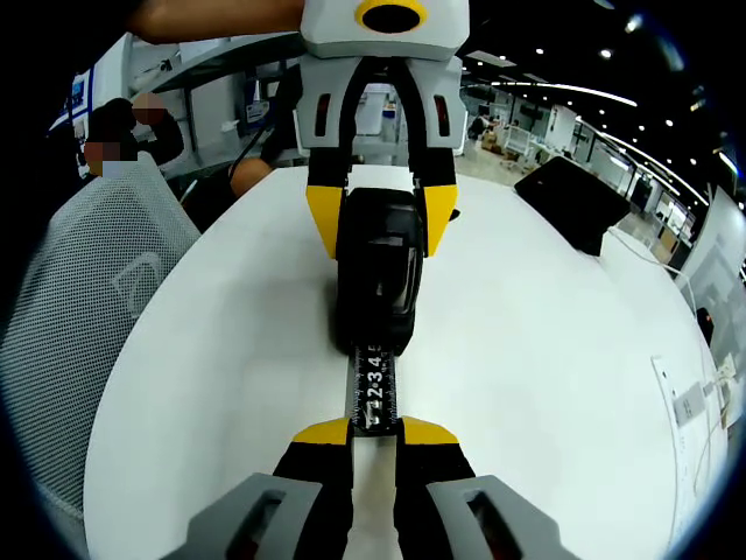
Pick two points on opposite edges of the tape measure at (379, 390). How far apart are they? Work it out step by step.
True size ≈ 2.2 cm
Edge pixels: (353, 390), (394, 390)
Size in pixels = 394 - 353 = 41 px
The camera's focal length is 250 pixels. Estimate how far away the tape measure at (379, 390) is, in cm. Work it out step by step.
Depth = focal length · true size / size in pixels = 250 · 2.2 / 41 = 13.4 cm
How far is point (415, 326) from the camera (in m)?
0.18
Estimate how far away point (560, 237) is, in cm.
32.0
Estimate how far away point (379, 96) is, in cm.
78.4
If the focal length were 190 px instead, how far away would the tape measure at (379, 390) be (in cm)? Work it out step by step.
Depth = focal length · true size / size in pixels = 190 · 2.2 / 41 = 10.2 cm
